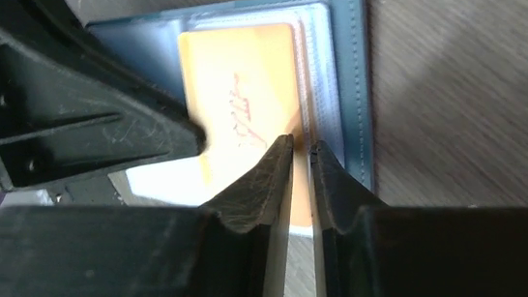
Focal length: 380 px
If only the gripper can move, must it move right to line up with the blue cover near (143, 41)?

No.

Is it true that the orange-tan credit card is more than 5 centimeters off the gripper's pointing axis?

No.

